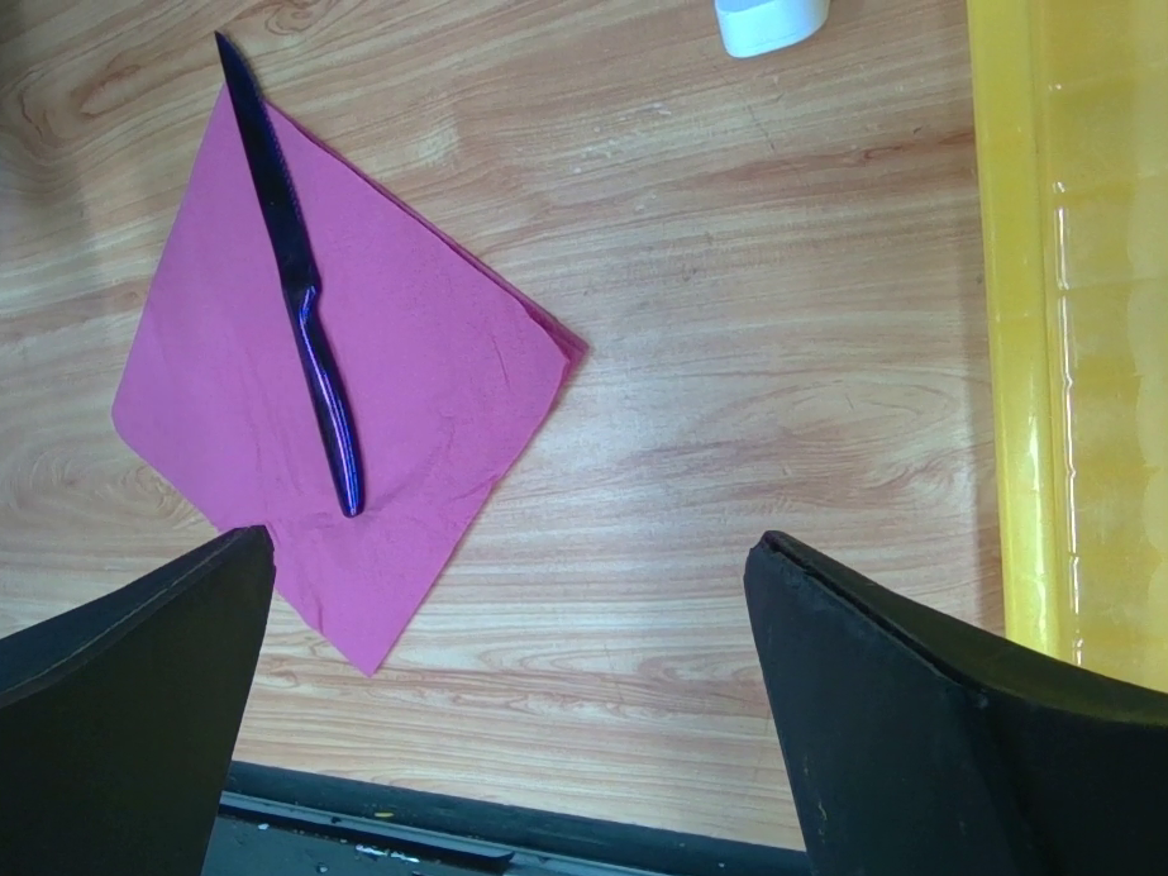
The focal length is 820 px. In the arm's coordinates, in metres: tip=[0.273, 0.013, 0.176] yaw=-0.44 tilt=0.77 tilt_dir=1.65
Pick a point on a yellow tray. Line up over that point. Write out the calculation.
Yellow tray: pixel (1115, 342)
Going straight down, the gripper lands at: (708, 405)
Offset right in the image ~ 0.117 m
Offset up in the image ~ 0.027 m
Image right, in the arm's axes = (cos(yaw), sin(yaw)) = (cos(-0.44), sin(-0.44)) = (0.905, -0.426)
Image up, in the arm's axes = (-sin(yaw), cos(yaw)) = (0.426, 0.905)
Move = offset right * image right + offset up * image up = 0.117 * (0.905, -0.426) + 0.027 * (0.426, 0.905) = (0.117, -0.025) m
Target = tip + move = (0.273, 0.013) + (0.117, -0.025) = (0.390, -0.012) m
Distance to move = sqrt(0.117**2 + (-0.025)**2) = 0.120 m
Lined up before moving (within 0.02 m)? 0.120 >= 0.02, so no
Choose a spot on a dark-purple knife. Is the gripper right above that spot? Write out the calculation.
Dark-purple knife: pixel (310, 323)
Going straight down, the gripper lands at: (708, 405)
Offset right in the image ~ -0.175 m
Offset up in the image ~ 0.025 m
Image right, in the arm's axes = (cos(yaw), sin(yaw)) = (cos(-0.44), sin(-0.44)) = (0.905, -0.426)
Image up, in the arm's axes = (-sin(yaw), cos(yaw)) = (0.426, 0.905)
Move = offset right * image right + offset up * image up = -0.175 * (0.905, -0.426) + 0.025 * (0.426, 0.905) = (-0.148, 0.097) m
Target = tip + move = (0.273, 0.013) + (-0.148, 0.097) = (0.125, 0.110) m
Distance to move = sqrt((-0.148)**2 + 0.097**2) = 0.177 m
Lined up (within 0.02 m)? 0.177 >= 0.02, so no
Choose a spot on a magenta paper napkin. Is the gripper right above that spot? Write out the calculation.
Magenta paper napkin: pixel (439, 370)
Going straight down, the gripper lands at: (708, 405)
Offset right in the image ~ -0.111 m
Offset up in the image ~ 0.008 m
Image right, in the arm's axes = (cos(yaw), sin(yaw)) = (cos(-0.44), sin(-0.44)) = (0.905, -0.426)
Image up, in the arm's axes = (-sin(yaw), cos(yaw)) = (0.426, 0.905)
Move = offset right * image right + offset up * image up = -0.111 * (0.905, -0.426) + 0.008 * (0.426, 0.905) = (-0.097, 0.055) m
Target = tip + move = (0.273, 0.013) + (-0.097, 0.055) = (0.176, 0.068) m
Distance to move = sqrt((-0.097)**2 + 0.055**2) = 0.112 m
Lined up (within 0.02 m)? 0.112 >= 0.02, so no
